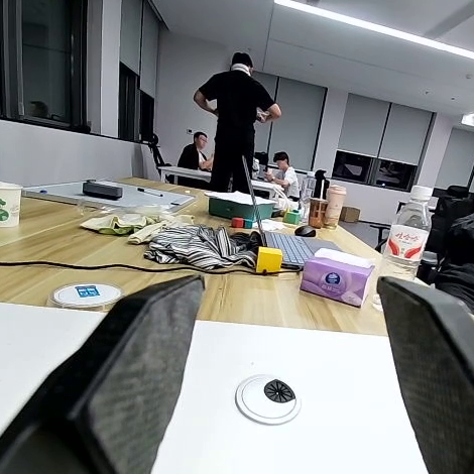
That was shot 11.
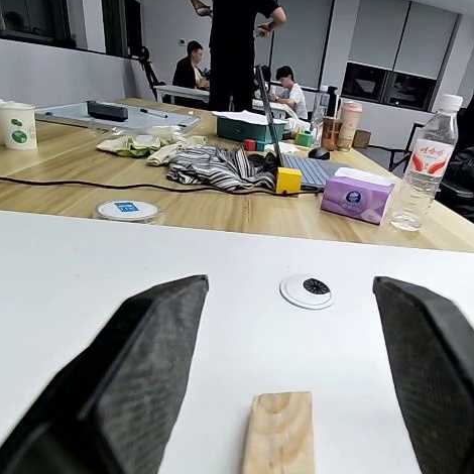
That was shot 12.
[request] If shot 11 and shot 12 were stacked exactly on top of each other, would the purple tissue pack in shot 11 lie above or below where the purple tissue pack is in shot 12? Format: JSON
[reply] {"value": "below"}
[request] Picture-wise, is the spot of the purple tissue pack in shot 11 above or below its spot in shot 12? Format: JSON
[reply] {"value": "below"}
